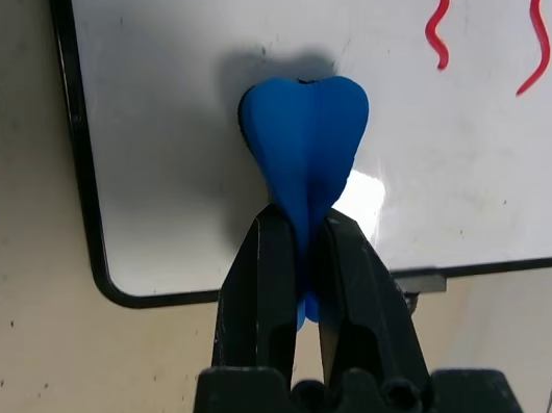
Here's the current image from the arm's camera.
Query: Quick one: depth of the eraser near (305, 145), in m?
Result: It's about 0.109 m away.
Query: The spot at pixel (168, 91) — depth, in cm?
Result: 11.5 cm, roughly.
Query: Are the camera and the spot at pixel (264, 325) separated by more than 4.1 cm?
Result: yes
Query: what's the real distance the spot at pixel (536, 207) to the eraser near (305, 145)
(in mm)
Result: About 107 mm, straight-line.
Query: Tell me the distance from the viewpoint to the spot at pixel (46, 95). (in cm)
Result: It's roughly 10.6 cm from the lens.
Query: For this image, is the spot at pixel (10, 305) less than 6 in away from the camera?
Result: yes
